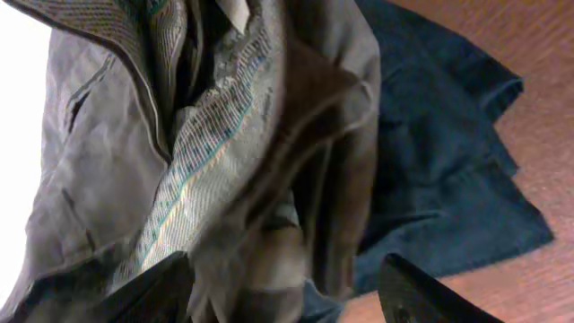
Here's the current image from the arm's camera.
From fingertips to the navy garment at pixel (455, 219), what's the distance (m)? Number only. -> 0.103
